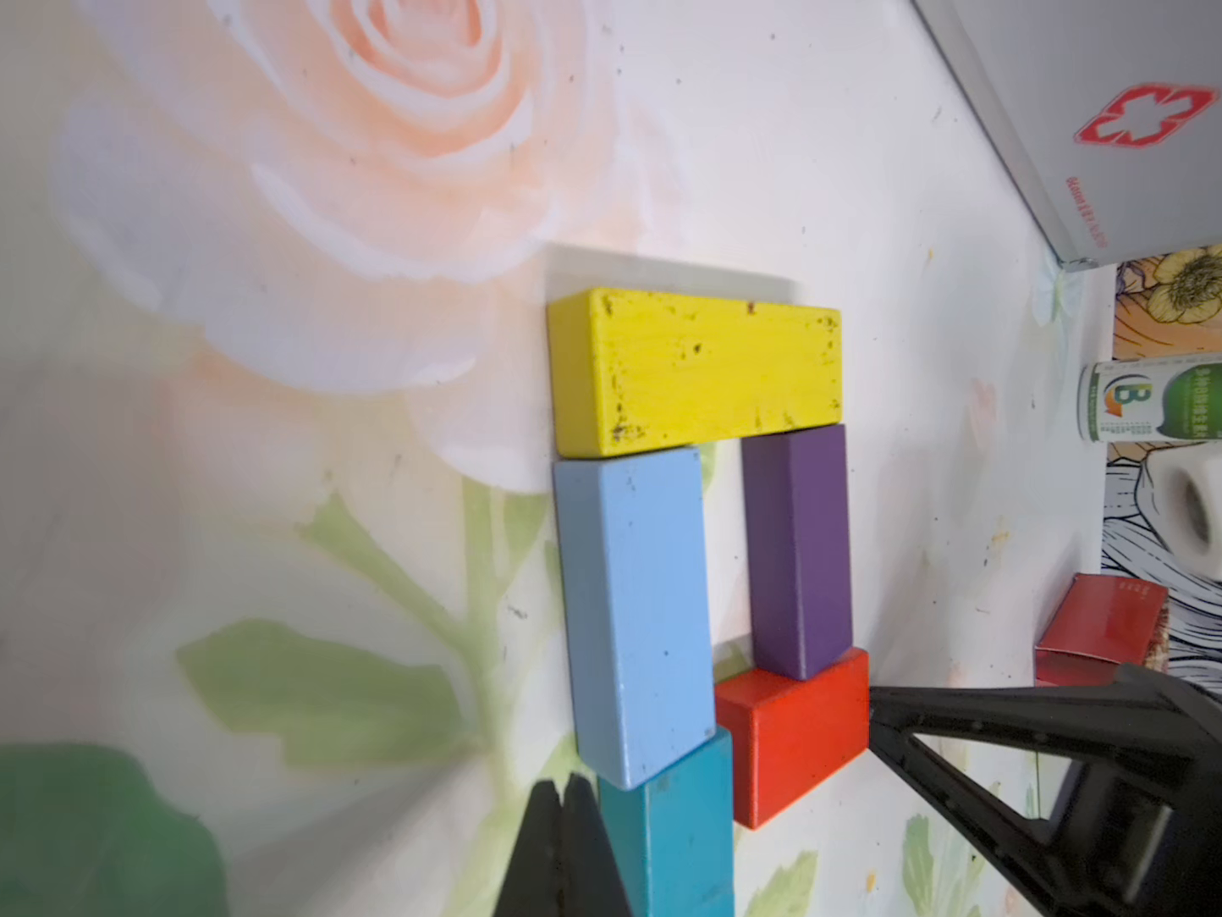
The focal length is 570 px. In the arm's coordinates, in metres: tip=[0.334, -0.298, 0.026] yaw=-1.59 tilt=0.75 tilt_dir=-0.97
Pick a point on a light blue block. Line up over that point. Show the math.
Light blue block: pixel (626, 502)
Where the gripper would land: (505, 762)
Error right in the picture ~ 0.019 m
Error up in the picture ~ 0.047 m
Picture right, in the arm's axes = (cos(yaw), sin(yaw)) = (cos(-1.59), sin(-1.59)) = (-0.019, -1.000)
Picture up, in the arm's axes = (-sin(yaw), cos(yaw)) = (1.000, -0.019)
Move = error right * picture right + error up * picture up = 0.019 * (-0.019, -1.000) + 0.047 * (1.000, -0.019) = (0.047, -0.020) m
Goal = tip + move = (0.334, -0.298) + (0.047, -0.020) = (0.381, -0.318) m
Length of the move = sqrt(0.047**2 + (-0.020)**2) = 0.051 m
Lined up before the move (within 0.02 m)? 0.051 >= 0.02, so no
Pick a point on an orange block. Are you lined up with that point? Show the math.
Orange block: pixel (796, 725)
Where the gripper would land: (505, 762)
Error right in the picture ~ 0.081 m
Error up in the picture ~ -0.010 m, ignoring height (the point only appears above the landing spot because of the viewpoint)
Picture right, in the arm's axes = (cos(yaw), sin(yaw)) = (cos(-1.59), sin(-1.59)) = (-0.019, -1.000)
Picture up, in the arm's axes = (-sin(yaw), cos(yaw)) = (1.000, -0.019)
Move = error right * picture right + error up * picture up = 0.081 * (-0.019, -1.000) + (-0.010) * (1.000, -0.019) = (-0.012, -0.081) m
Goal = tip + move = (0.334, -0.298) + (-0.012, -0.081) = (0.322, -0.379) m
Length of the move = sqrt((-0.012)**2 + (-0.081)**2) = 0.082 m
Lined up (within 0.02 m)? 0.082 >= 0.02, so no
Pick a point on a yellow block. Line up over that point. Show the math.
Yellow block: pixel (672, 372)
Where the gripper would land: (505, 762)
Error right in the picture ~ 0.033 m
Error up in the picture ~ 0.072 m
Picture right, in the arm's axes = (cos(yaw), sin(yaw)) = (cos(-1.59), sin(-1.59)) = (-0.019, -1.000)
Picture up, in the arm's axes = (-sin(yaw), cos(yaw)) = (1.000, -0.019)
Move = error right * picture right + error up * picture up = 0.033 * (-0.019, -1.000) + 0.072 * (1.000, -0.019) = (0.071, -0.034) m
Goal = tip + move = (0.334, -0.298) + (0.071, -0.034) = (0.405, -0.332) m
Length of the move = sqrt(0.071**2 + (-0.034)**2) = 0.079 m
Lined up before the move (within 0.02 m)? 0.079 >= 0.02, so no
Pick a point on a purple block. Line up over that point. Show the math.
Purple block: pixel (796, 495)
Where the gripper would land: (505, 762)
Error right in the picture ~ 0.080 m
Error up in the picture ~ 0.047 m
Picture right, in the arm's axes = (cos(yaw), sin(yaw)) = (cos(-1.59), sin(-1.59)) = (-0.019, -1.000)
Picture up, in the arm's axes = (-sin(yaw), cos(yaw)) = (1.000, -0.019)
Move = error right * picture right + error up * picture up = 0.080 * (-0.019, -1.000) + 0.047 * (1.000, -0.019) = (0.045, -0.081) m
Goal = tip + move = (0.334, -0.298) + (0.045, -0.081) = (0.379, -0.379) m
Length of the move = sqrt(0.045**2 + (-0.081)**2) = 0.093 m
Lined up before the move (within 0.02 m)? 0.093 >= 0.02, so no
